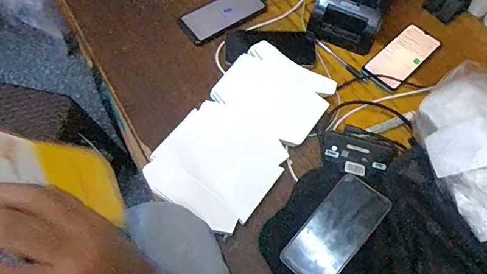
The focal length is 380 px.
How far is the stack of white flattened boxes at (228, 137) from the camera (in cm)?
62.1
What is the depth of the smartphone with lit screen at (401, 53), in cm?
71.9
